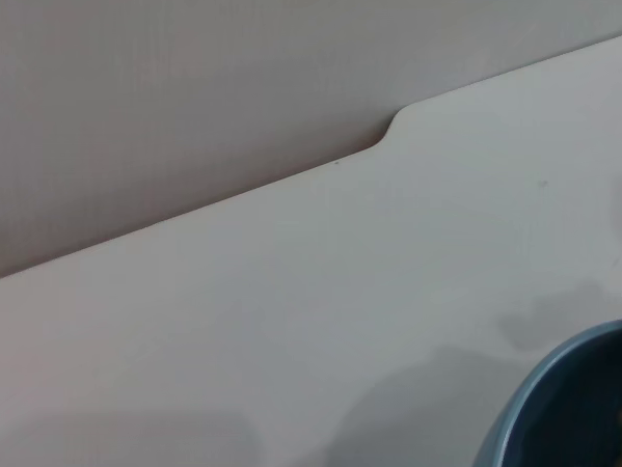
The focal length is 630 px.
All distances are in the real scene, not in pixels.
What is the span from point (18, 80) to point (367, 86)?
0.215 m

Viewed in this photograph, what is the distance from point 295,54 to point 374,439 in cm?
19.9

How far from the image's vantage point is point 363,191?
0.385 meters

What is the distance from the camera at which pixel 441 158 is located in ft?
1.380

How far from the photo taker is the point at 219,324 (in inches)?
11.90

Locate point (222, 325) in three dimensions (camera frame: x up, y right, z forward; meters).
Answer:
(-0.044, -0.042, 0.302)

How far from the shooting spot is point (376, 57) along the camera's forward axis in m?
0.386

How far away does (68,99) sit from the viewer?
272 mm

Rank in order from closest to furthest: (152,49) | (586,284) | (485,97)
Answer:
(152,49) → (586,284) → (485,97)

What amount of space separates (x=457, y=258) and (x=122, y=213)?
0.621 ft

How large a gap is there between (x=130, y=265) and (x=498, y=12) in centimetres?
29.9

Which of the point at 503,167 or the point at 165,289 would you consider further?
the point at 503,167

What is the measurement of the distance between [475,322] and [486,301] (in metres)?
0.018

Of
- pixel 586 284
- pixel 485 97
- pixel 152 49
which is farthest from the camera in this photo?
pixel 485 97

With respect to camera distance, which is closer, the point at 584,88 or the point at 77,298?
the point at 77,298

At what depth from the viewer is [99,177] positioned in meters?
0.315

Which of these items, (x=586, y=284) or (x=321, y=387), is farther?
(x=586, y=284)

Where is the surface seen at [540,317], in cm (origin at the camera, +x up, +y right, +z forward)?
(-4.6, 12.5, 34.8)

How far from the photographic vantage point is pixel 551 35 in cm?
50.9

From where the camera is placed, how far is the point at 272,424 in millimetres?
275

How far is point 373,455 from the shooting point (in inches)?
10.83

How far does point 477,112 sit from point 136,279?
279 millimetres

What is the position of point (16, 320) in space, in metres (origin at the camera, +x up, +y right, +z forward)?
(-0.039, -0.131, 0.282)
